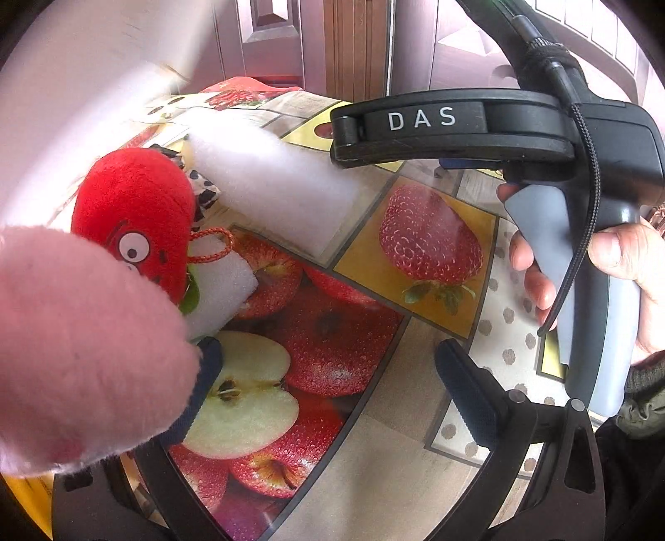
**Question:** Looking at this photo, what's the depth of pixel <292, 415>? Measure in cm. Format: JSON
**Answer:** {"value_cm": 9.6}

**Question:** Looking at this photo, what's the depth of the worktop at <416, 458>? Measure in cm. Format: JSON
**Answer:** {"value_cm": 8.3}

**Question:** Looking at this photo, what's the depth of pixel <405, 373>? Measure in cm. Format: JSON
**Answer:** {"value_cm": 10.6}

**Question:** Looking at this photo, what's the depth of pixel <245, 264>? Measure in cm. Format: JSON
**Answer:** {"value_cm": 11.6}

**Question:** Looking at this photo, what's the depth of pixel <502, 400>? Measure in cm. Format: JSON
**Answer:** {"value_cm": 6.1}

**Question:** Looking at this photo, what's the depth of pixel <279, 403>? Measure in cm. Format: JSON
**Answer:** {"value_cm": 9.9}

